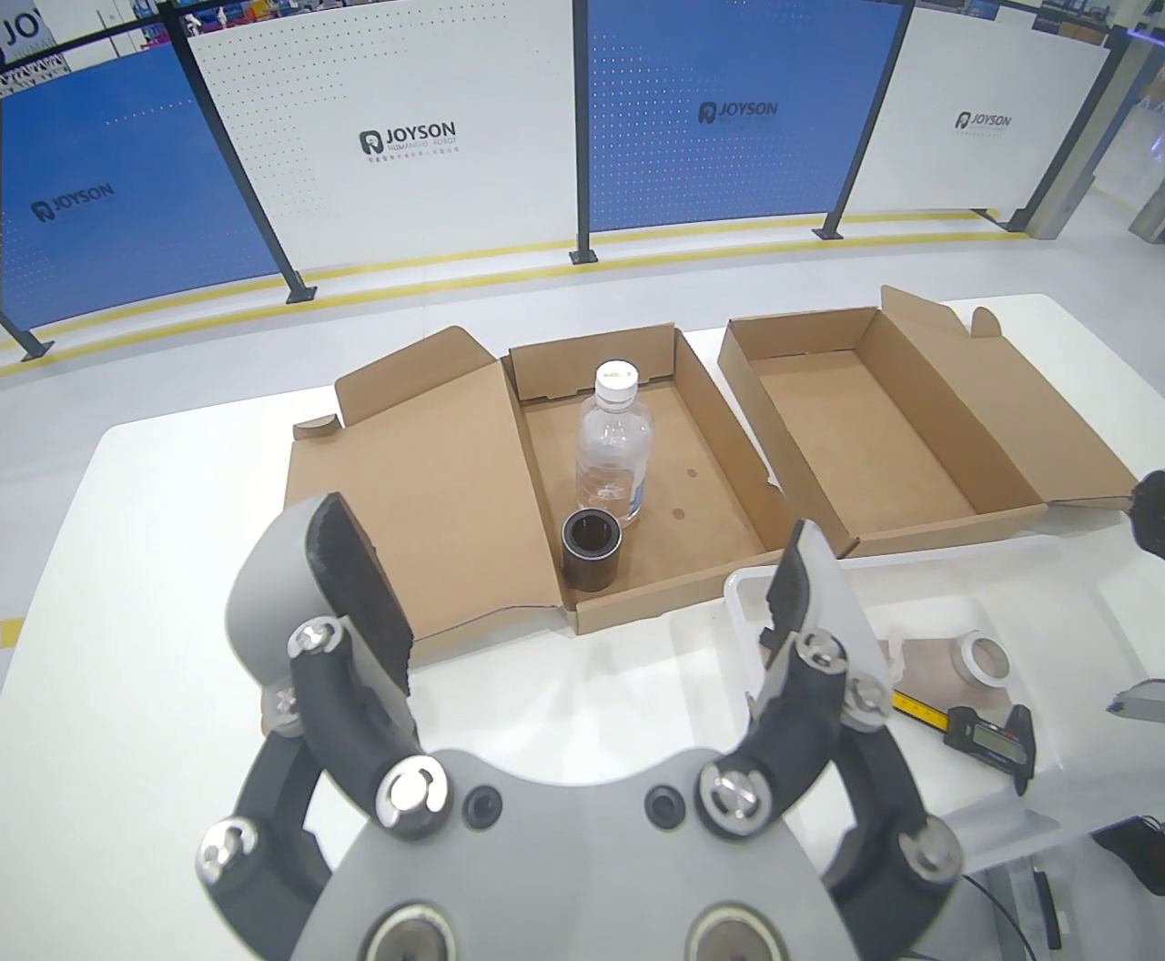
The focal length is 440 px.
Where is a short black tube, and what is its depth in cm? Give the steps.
Location: (592, 551)
Edges: (562, 551), (620, 551)
Size in the image = 620 − 562 = 58 px
True size ≈ 4.7 cm
Distance = focal length × true size / size in the image = 440 × 4.7 / 58 = 35.7 cm
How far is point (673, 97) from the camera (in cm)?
185.3
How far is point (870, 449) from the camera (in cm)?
50.2
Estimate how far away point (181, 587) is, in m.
0.420
